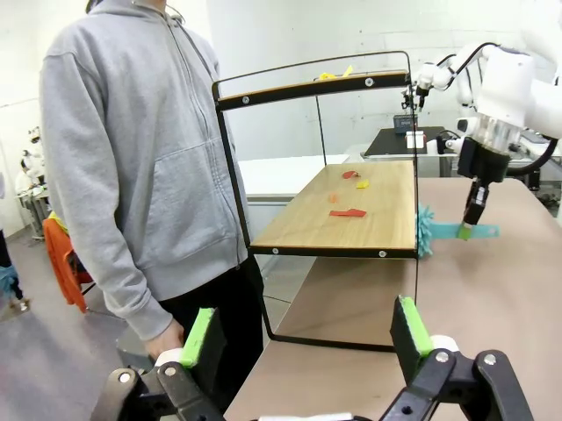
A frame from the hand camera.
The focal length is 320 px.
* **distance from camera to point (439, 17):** 8.9 ft
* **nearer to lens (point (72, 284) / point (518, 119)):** point (518, 119)
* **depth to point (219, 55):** 6.2 ft
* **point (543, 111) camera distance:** 1.2 ft
